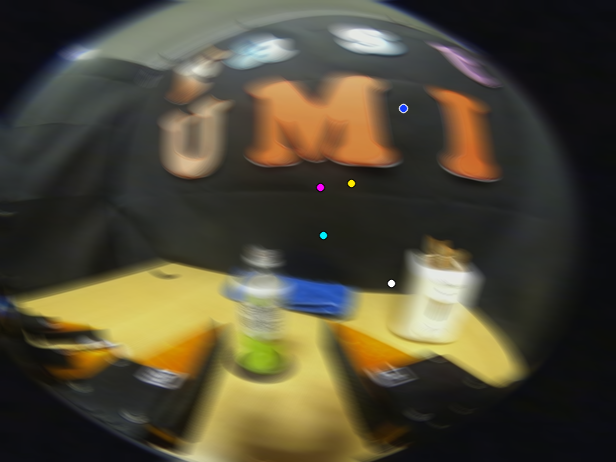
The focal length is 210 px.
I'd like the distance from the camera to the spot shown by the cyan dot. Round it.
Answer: 58 cm
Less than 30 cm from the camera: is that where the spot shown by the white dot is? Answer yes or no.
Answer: No
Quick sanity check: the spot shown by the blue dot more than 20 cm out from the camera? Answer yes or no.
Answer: Yes
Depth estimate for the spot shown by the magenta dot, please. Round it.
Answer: 56 cm
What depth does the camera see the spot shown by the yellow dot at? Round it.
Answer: 54 cm
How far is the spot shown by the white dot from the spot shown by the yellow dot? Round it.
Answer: 34 cm
